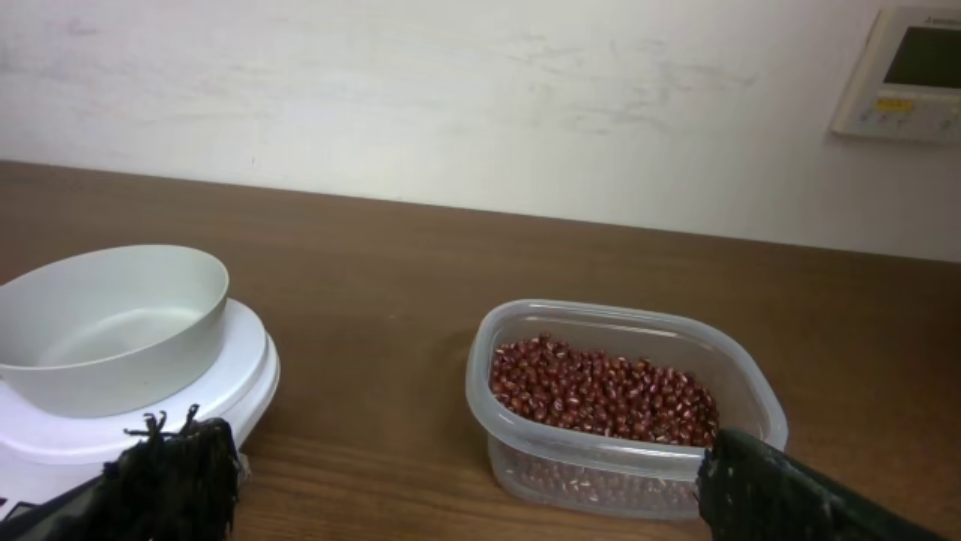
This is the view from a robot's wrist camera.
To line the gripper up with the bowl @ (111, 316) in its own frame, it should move 0.236 m to the left and 0.085 m down.
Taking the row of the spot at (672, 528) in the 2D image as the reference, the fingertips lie above it.
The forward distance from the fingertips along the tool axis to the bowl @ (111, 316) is 0.197 m.
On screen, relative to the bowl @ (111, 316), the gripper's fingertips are lower.
